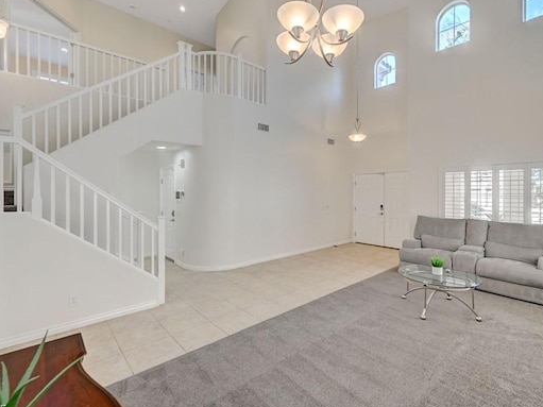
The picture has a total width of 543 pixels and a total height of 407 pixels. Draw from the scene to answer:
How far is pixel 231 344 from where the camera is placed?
2.84 metres

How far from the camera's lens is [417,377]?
88.1 inches

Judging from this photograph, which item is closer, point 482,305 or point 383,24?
point 482,305

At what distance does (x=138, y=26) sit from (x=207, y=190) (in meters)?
5.27

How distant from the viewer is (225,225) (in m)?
5.48

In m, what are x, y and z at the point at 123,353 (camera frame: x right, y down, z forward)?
(-1.38, 1.41, 2.77)

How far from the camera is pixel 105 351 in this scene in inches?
110

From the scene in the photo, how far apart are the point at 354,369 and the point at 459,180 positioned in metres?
4.34

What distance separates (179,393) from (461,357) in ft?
7.97

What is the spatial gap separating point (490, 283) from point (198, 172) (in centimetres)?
516

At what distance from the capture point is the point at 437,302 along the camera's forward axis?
368 centimetres

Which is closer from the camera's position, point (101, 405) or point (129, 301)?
point (101, 405)

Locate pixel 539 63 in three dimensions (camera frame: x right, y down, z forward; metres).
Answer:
(4.25, -2.23, 4.16)

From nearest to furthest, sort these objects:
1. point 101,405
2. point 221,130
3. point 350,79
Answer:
point 101,405, point 221,130, point 350,79

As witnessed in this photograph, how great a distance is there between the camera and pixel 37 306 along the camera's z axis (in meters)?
3.09

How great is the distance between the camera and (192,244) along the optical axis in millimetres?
5639

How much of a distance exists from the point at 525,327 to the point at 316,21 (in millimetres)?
4088

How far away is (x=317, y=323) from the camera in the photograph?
3.20 meters

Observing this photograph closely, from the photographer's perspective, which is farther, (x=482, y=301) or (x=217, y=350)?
(x=482, y=301)

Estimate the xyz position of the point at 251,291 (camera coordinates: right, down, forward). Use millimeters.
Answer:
(-291, 1332, 4315)

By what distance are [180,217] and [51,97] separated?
2972mm

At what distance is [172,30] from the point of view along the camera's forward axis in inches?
313

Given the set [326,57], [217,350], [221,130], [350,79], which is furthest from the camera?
[350,79]
